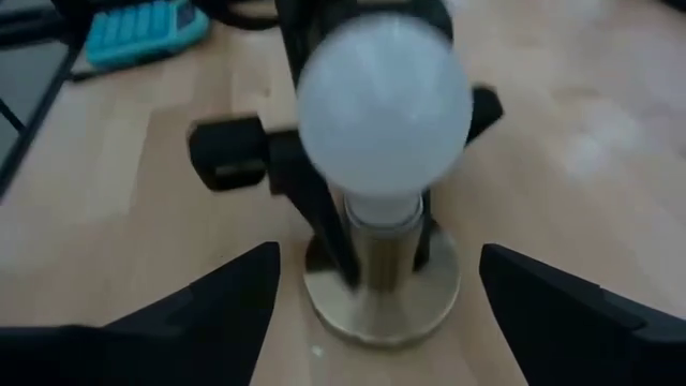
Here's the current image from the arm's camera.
TCP aim correction toward the lightbulb: 0.1 centimeters right, 4.7 centimeters up
the lightbulb forward offset from the jaw tips along the tool axis: 1.4 centimeters
